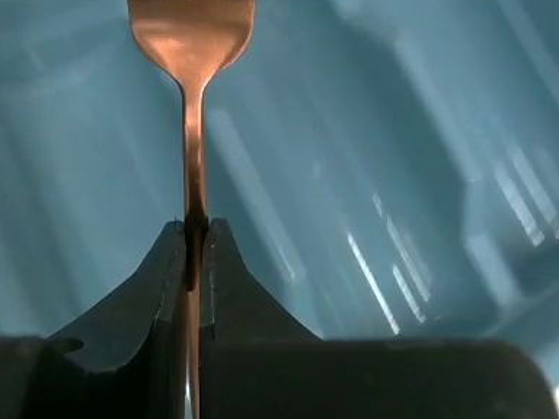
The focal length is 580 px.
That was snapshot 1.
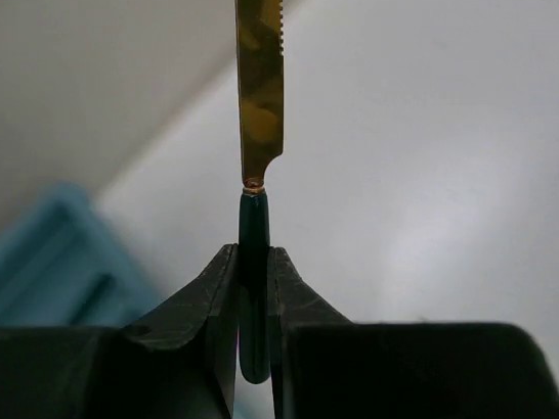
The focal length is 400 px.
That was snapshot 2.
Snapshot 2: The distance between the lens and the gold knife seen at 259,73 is eleven centimetres.
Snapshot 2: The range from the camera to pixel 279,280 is ten centimetres.
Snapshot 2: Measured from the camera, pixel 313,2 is forty-nine centimetres away.
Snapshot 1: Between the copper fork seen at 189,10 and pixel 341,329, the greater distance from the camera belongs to pixel 341,329.
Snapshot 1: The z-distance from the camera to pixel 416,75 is thirty-three centimetres.
